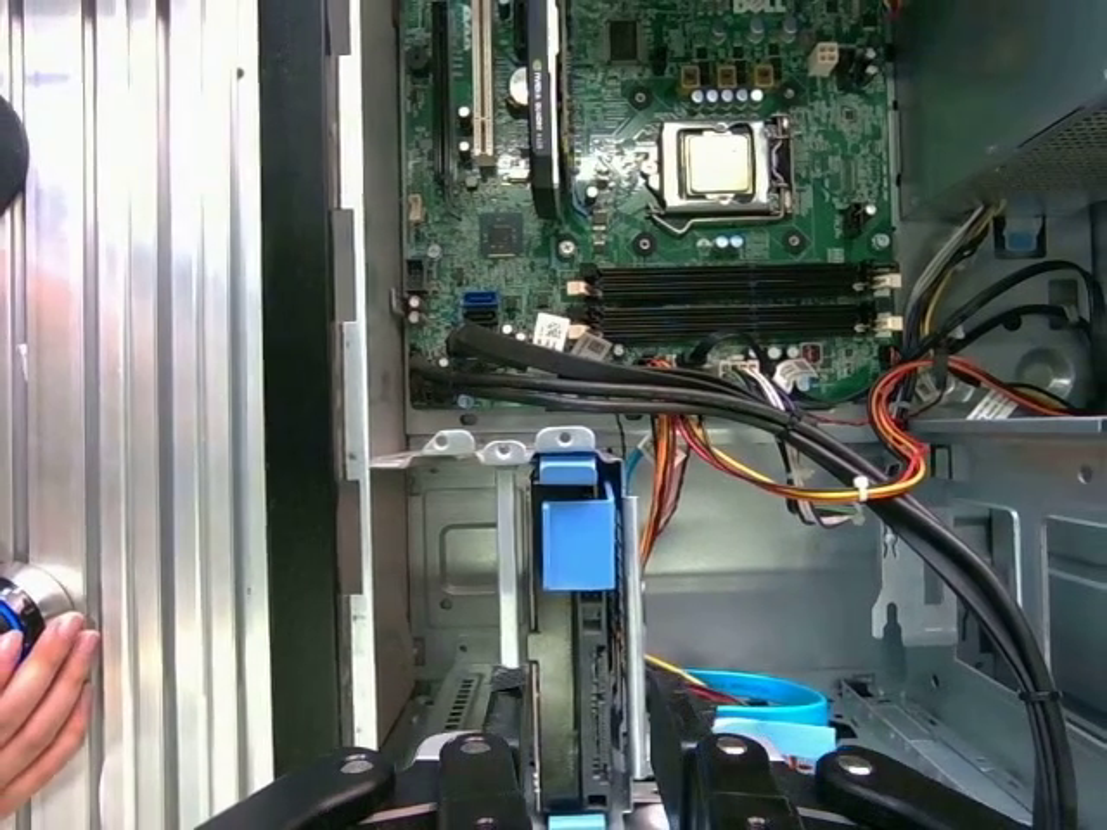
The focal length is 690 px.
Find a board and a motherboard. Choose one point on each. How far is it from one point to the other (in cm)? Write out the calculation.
Board: at (478, 237), depth ≈ 34.4 cm
Motherboard: at (644, 177), depth ≈ 34.4 cm
Offset across the image ≈ 8.9 cm
Depth offset = 34.4 - 34.4 = 0.0 cm
Distance = √(offset across the image² + depth offset²) = √(8.9² + 0.0²) = 8.9 cm
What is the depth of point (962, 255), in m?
0.325
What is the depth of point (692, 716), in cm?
12.3
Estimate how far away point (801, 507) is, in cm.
29.7
